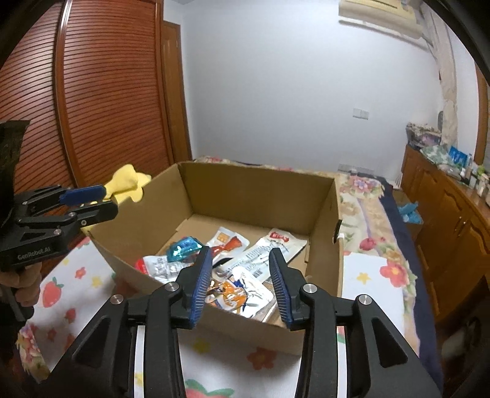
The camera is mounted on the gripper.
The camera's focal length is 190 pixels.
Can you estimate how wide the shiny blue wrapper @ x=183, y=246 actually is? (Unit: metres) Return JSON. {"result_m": 0.029}
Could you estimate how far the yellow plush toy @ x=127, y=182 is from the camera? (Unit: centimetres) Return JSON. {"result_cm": 66.3}
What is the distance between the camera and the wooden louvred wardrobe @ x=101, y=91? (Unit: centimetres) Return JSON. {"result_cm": 62.2}
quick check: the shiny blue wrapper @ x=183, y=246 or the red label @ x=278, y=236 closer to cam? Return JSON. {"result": "shiny blue wrapper"}
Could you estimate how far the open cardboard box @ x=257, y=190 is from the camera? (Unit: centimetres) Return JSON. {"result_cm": 33.5}
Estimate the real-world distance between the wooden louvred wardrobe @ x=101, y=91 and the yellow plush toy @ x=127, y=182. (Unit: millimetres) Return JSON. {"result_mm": 525}
